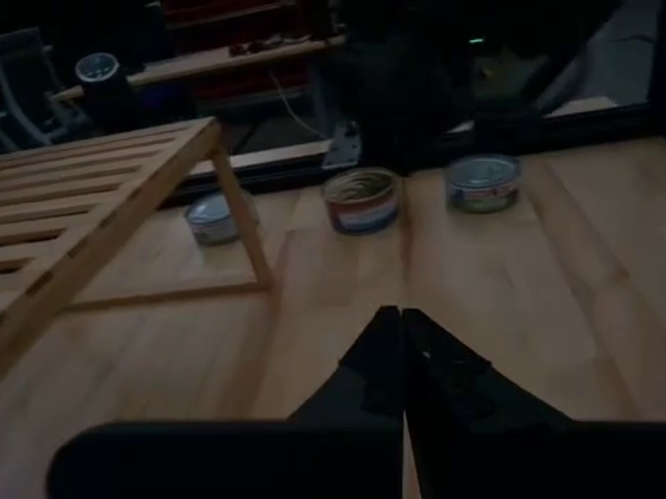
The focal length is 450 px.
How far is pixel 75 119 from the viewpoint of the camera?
325.8cm

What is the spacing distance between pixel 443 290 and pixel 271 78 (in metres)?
3.332

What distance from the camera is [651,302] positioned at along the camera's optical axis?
0.317 metres

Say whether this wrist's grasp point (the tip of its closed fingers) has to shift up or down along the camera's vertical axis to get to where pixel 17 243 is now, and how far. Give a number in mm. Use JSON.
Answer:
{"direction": "up", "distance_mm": 23}

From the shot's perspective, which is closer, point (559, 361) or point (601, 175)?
point (559, 361)

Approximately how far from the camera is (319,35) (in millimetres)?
2829

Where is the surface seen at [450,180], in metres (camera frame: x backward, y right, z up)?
(-0.490, 0.130, 0.076)

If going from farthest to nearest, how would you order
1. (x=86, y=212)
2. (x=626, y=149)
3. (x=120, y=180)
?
(x=626, y=149) > (x=120, y=180) > (x=86, y=212)

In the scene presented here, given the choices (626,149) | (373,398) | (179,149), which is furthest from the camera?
(626,149)

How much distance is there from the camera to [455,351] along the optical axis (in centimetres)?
8.0

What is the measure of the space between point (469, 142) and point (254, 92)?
3.232 meters

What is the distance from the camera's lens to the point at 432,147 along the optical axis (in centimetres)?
60.0

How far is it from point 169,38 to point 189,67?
0.770 metres

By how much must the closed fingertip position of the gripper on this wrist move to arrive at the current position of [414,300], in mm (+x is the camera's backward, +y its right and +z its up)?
(-275, 52, -24)

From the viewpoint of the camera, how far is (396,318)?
0.099 meters

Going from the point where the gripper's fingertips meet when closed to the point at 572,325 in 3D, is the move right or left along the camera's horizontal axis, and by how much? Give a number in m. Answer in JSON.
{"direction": "right", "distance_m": 0.158}

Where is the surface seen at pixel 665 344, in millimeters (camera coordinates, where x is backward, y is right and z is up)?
(-284, 224, -64)

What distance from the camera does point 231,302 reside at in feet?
1.454

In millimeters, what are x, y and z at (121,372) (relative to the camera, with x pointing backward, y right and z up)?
(-392, -178, -104)

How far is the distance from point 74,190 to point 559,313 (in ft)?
1.121

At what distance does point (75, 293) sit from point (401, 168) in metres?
0.466

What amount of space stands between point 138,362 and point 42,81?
3583mm

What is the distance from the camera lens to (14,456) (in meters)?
0.340

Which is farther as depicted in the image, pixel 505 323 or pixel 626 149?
pixel 626 149

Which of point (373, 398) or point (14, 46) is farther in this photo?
point (14, 46)

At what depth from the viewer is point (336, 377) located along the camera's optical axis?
7.0cm

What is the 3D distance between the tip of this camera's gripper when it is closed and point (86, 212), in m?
0.207
